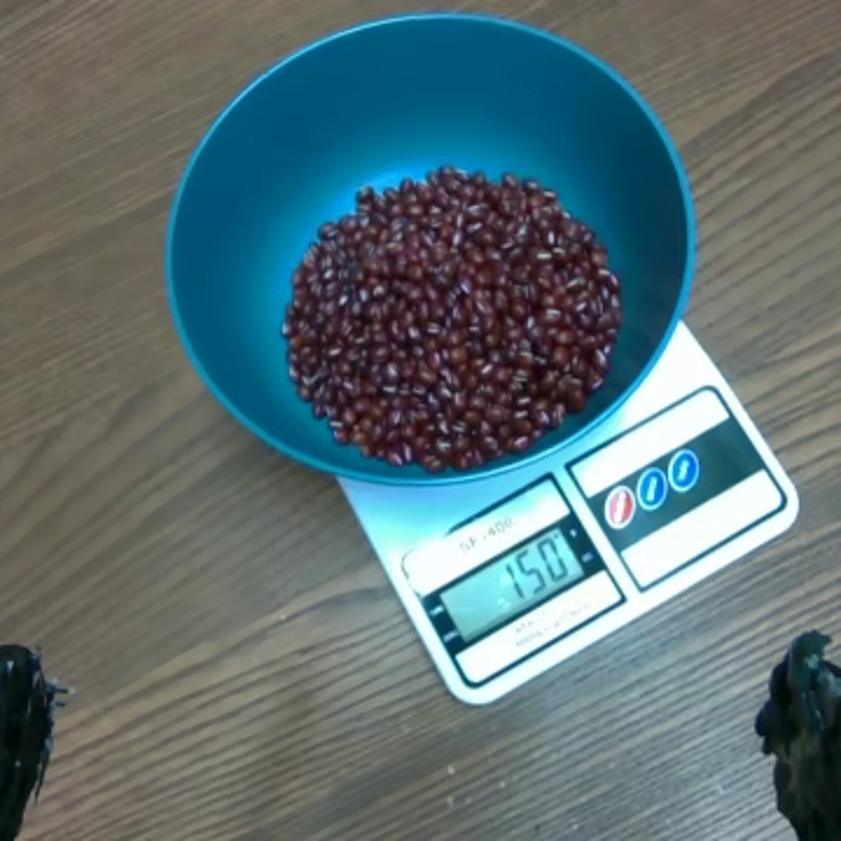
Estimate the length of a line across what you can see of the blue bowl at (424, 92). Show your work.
Actual size ≈ 16.6 cm
Opposite edges: (167, 248), (692, 248)
Apparent size = 692 − 167 = 525 px
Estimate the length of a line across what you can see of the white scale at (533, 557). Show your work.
Actual size ≈ 15.1 cm
Opposite edges: (401, 600), (746, 418)
Apparent size = √((746 − 401)² + (600 − 418)²) = 390 px
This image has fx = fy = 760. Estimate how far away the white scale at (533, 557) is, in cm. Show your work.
Distance = focal length × actual size ÷ apparent size = 760 × 15.1 ÷ 390 = 29.4 cm
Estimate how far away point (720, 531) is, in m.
0.29
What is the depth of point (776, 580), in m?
0.29
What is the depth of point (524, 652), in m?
0.28
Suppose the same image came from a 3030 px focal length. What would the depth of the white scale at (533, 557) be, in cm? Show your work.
Distance = focal length × actual size ÷ apparent size = 3030 × 15.1 ÷ 390 = 117.3 cm
